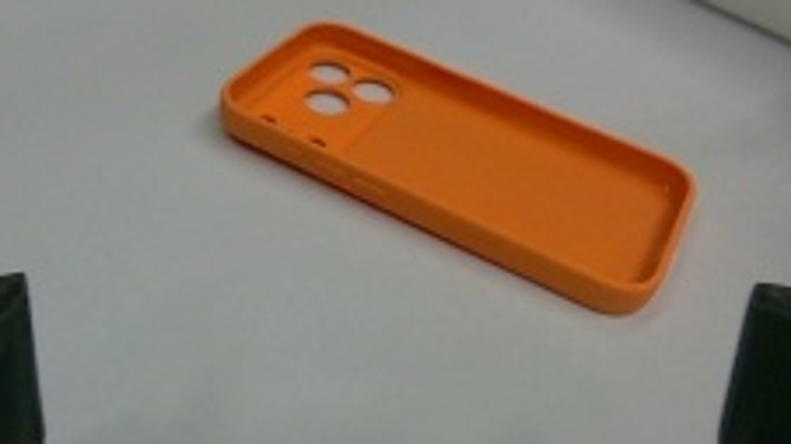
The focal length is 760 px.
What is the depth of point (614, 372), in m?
0.207
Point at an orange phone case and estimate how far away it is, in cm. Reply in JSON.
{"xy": [551, 197], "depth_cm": 25.4}
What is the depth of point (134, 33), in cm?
30.4
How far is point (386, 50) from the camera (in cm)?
29.2
